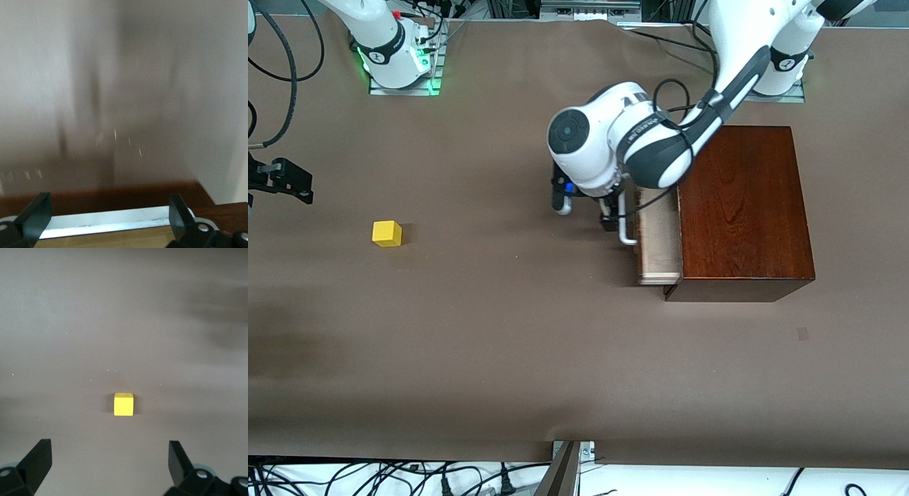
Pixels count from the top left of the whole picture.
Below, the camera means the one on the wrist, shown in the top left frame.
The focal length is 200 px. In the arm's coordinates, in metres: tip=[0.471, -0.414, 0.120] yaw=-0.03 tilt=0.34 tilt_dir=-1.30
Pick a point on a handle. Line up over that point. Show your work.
Handle: pixel (105, 222)
Going straight down, the gripper lands at: (105, 137)
Offset right in the picture ≈ -0.005 m
Offset up in the picture ≈ -0.028 m
Picture right, in the arm's axes = (cos(yaw), sin(yaw)) = (cos(-0.03), sin(-0.03)) = (1.000, -0.030)
Picture up, in the arm's axes = (-sin(yaw), cos(yaw)) = (0.030, 1.000)
Move = offset right * picture right + offset up * picture up = -0.005 * (1.000, -0.030) + (-0.028) * (0.030, 1.000) = (-0.006, -0.028) m
Target = tip + move = (0.471, -0.414) + (-0.006, -0.028) = (0.465, -0.442) m
Length of the move = sqrt((-0.006)^2 + (-0.028)^2) = 0.029 m
Lined up already (within 0.02 m)? 0.029 >= 0.02, so no
